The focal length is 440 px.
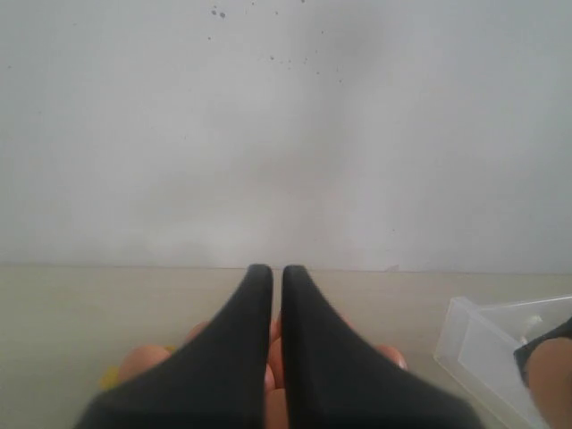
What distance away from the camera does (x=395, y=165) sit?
0.600m

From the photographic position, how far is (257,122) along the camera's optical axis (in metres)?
0.541

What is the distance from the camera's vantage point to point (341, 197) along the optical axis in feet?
1.975

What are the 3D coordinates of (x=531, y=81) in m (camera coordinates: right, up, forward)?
(0.328, 0.150, 0.591)

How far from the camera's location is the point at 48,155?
508 millimetres

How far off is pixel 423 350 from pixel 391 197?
0.214 m

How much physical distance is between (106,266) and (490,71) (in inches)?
21.97

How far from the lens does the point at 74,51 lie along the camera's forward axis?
0.475 m

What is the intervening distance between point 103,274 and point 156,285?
7.2cm

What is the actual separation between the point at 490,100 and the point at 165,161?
430 millimetres

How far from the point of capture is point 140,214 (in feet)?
1.818

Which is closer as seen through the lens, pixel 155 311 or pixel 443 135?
pixel 155 311

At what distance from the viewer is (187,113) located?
1.707 ft

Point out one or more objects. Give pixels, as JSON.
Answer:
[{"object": "blurred brown eggs", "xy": [144, 362]}]

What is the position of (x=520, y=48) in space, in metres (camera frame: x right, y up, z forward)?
(0.303, 0.187, 0.570)

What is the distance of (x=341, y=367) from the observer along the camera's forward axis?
0.065 m

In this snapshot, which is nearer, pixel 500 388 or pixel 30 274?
pixel 500 388

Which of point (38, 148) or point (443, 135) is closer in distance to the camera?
point (38, 148)
